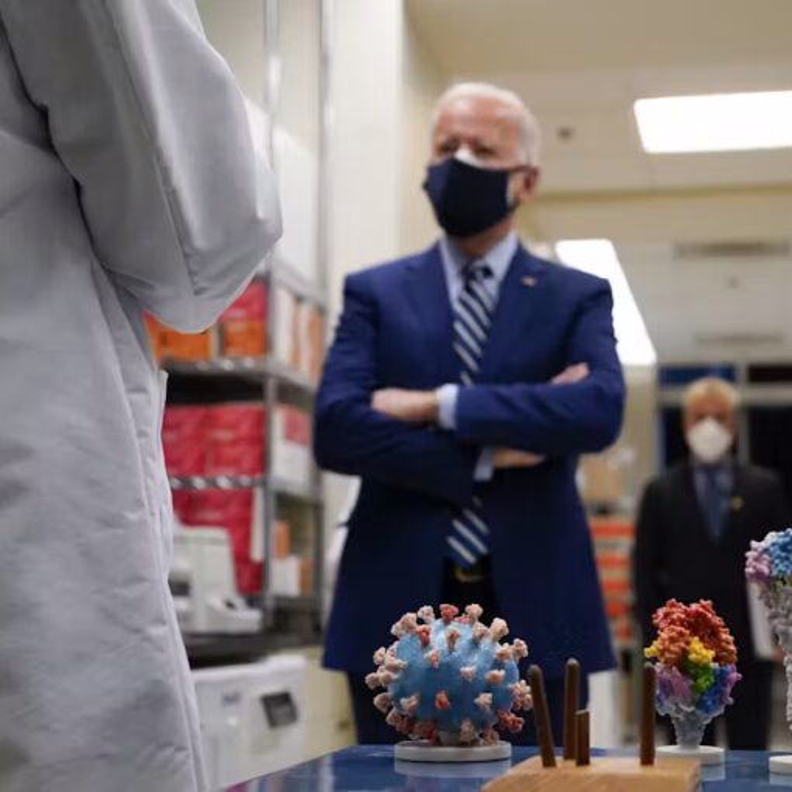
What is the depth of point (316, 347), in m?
4.516
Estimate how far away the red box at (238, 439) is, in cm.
416.4
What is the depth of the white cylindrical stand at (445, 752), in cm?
121.6
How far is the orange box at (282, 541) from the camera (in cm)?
422.7
